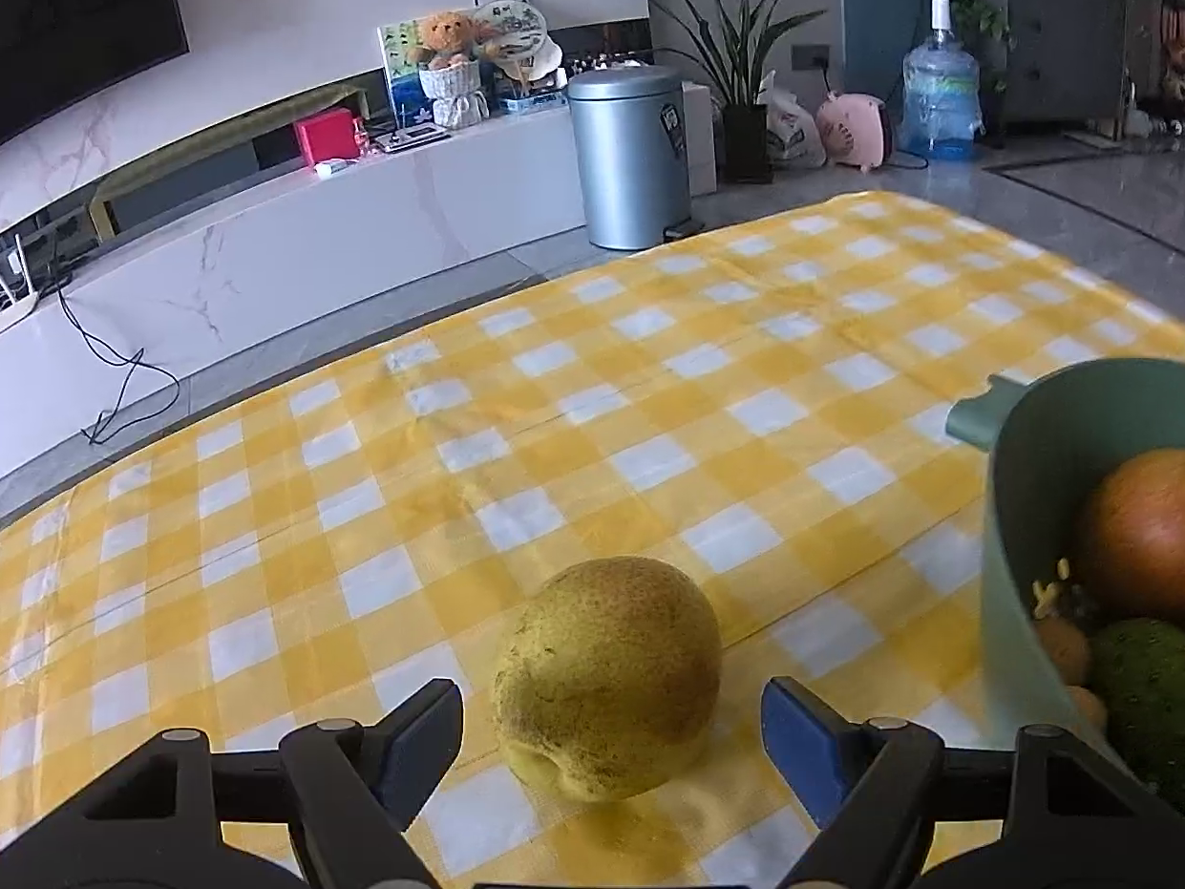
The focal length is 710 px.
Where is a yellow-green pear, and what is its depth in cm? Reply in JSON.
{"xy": [605, 675], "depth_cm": 15.9}
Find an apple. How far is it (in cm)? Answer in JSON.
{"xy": [1167, 535], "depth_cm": 16.6}
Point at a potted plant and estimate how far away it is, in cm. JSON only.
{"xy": [742, 76], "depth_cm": 163.4}
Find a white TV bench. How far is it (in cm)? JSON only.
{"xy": [274, 239], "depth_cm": 129.6}
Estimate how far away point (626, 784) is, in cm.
16.4
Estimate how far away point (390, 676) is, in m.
0.233
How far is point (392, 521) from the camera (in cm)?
29.2
